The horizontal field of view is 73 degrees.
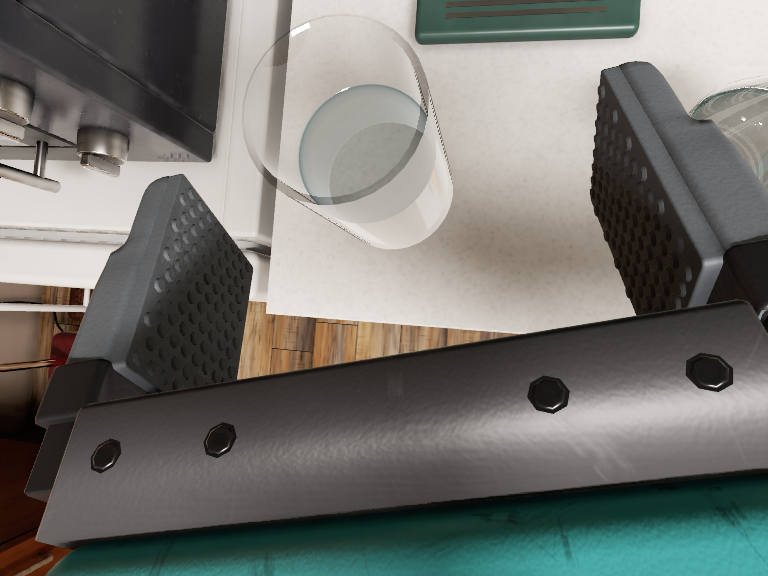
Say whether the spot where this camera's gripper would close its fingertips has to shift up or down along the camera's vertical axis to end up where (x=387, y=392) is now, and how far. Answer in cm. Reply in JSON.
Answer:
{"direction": "down", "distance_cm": 3.9}

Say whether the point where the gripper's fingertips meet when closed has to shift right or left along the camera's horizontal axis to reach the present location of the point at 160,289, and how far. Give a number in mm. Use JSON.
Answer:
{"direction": "left", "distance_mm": 48}

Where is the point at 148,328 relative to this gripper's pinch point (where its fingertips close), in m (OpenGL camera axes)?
(-0.049, -0.033, 0.029)

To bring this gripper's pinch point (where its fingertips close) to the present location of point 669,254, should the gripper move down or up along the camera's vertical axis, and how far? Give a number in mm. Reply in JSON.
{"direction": "down", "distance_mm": 20}

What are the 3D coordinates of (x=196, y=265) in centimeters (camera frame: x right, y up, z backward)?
(-4.4, 0.5, -12.0)

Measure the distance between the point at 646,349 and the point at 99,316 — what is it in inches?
3.71

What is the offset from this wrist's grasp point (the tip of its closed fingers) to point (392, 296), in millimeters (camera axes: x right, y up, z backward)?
(4, -33, -296)

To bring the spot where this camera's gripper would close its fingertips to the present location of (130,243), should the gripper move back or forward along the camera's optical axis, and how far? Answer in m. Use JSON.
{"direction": "back", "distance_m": 0.018}

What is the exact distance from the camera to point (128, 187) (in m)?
0.551

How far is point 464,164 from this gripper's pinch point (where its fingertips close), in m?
0.306

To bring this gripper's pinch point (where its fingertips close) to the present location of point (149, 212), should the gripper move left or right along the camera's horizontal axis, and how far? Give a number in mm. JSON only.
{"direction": "left", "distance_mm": 55}

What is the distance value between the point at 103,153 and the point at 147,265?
38.8cm

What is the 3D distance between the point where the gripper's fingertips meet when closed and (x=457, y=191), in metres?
0.301

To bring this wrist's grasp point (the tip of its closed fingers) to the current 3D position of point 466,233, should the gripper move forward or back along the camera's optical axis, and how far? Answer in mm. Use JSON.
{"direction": "forward", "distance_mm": 287}

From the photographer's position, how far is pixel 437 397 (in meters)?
0.065

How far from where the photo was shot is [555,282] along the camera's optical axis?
0.400m

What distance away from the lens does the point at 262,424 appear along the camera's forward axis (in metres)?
0.069

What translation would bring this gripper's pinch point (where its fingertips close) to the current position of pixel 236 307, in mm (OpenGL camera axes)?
(-42, -31, -6)

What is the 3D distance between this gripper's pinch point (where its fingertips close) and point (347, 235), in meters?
0.309

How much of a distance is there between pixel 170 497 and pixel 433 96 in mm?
412
